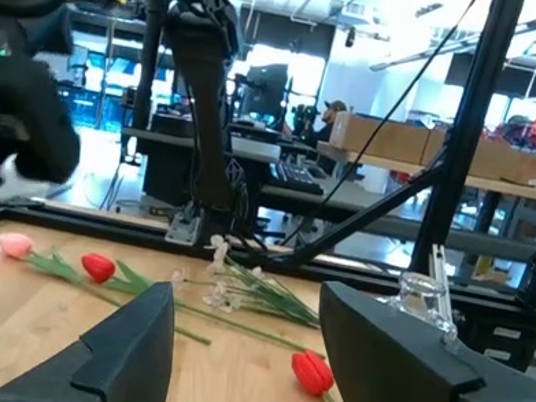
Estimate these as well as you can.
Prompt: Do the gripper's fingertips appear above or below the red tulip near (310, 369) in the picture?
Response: above

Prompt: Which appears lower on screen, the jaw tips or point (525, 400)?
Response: point (525, 400)

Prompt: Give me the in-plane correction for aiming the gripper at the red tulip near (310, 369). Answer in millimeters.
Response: right 91; down 221

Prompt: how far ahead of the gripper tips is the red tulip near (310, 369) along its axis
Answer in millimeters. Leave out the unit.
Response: 269

